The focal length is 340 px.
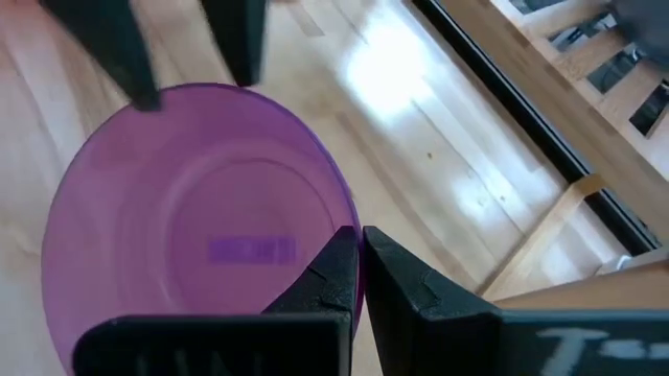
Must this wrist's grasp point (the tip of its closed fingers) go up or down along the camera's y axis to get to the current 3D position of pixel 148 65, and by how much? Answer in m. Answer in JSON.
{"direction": "up", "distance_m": 0.049}

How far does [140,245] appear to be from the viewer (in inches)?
5.40

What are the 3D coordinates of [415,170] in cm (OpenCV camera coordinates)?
(8.0, -1.5, 32.5)

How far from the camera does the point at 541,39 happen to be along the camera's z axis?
16.1 centimetres

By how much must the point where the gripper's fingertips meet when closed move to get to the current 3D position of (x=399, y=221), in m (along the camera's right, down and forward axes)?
(0.048, 0.012, 0.181)

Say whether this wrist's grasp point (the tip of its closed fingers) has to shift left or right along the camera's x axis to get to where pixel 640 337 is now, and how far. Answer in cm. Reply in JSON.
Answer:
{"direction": "right", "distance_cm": 2.2}

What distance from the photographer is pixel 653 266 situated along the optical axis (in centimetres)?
16.0

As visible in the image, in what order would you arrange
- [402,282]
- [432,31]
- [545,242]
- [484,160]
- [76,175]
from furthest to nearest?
1. [432,31]
2. [484,160]
3. [545,242]
4. [76,175]
5. [402,282]

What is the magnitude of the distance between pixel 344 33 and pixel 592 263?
36.2 centimetres

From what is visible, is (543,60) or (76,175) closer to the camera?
(76,175)

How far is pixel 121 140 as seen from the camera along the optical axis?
0.127 metres

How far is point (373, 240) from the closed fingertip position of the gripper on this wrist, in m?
0.017

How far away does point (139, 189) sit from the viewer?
0.443 ft

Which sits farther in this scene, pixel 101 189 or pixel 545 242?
pixel 545 242

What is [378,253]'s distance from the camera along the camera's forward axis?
0.084 m

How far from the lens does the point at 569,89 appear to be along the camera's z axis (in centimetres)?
15.1

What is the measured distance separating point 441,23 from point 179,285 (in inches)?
18.60

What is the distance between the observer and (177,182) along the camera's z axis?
13.9 cm

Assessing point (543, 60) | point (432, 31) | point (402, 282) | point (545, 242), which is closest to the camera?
point (402, 282)

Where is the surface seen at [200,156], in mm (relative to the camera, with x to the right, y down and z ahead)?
(-53, -12, 137)

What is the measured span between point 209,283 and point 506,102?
0.424 m

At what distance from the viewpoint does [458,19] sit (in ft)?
0.574

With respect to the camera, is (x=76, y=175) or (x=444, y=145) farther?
(x=444, y=145)

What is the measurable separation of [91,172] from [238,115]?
0.194 feet

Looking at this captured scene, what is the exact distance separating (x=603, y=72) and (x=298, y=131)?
158 millimetres

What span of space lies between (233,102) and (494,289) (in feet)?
0.857

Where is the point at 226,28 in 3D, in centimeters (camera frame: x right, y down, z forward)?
(-3.4, -5.2, 11.1)
